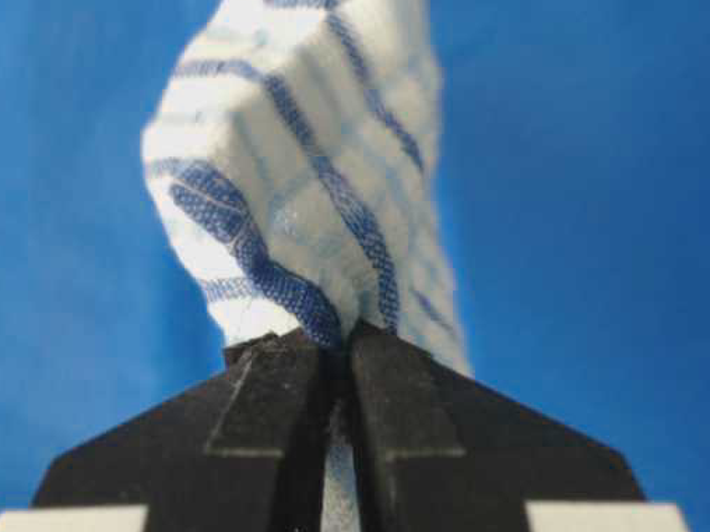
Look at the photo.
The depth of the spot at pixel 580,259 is 35.5 cm.
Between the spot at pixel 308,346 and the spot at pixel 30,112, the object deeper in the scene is the spot at pixel 30,112.
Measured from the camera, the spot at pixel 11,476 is 36.1 cm away.
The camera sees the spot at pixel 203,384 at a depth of 11.3 cm.
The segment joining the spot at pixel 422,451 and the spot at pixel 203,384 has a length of 3.5 cm.
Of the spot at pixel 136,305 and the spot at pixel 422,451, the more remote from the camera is the spot at pixel 136,305.
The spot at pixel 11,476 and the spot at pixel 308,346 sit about 27.2 cm from each other.
